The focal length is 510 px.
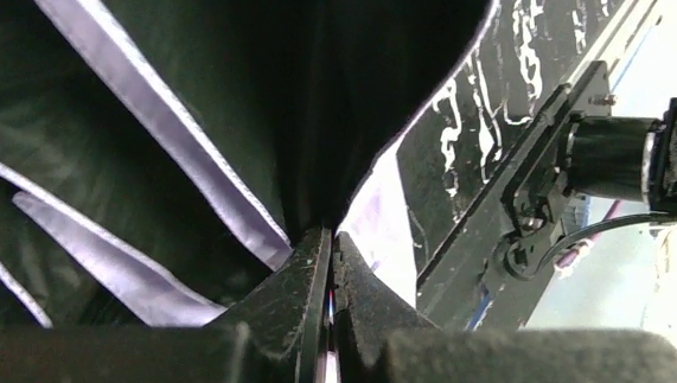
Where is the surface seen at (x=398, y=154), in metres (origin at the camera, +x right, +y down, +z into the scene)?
(0.030, -0.018, 0.251)

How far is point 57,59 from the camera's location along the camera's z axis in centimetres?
12.8

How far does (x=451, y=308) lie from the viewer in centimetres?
31.0

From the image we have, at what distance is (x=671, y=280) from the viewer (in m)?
0.768

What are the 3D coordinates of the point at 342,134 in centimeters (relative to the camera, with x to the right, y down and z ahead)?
(0.1, -1.6, 14.3)

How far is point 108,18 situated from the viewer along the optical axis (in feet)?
0.380

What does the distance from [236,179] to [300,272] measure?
2.05 inches

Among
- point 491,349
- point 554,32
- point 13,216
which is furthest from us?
point 554,32

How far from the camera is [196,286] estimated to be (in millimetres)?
166

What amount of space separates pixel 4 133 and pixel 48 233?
0.093 ft

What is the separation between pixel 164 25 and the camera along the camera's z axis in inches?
5.60

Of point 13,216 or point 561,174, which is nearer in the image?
point 13,216

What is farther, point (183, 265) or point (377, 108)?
point (183, 265)

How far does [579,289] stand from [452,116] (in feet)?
0.950

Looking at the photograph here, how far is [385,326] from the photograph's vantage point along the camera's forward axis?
81 millimetres

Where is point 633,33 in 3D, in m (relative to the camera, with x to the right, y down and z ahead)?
(0.300, -0.160, 0.513)

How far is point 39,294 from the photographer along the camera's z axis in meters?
0.136

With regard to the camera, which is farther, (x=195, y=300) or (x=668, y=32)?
(x=668, y=32)

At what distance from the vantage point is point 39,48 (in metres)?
0.124

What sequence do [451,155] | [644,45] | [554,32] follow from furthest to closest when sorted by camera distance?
[644,45] → [554,32] → [451,155]

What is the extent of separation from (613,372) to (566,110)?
0.397 m

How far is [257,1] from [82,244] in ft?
0.291

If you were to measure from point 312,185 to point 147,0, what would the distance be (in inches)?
2.71
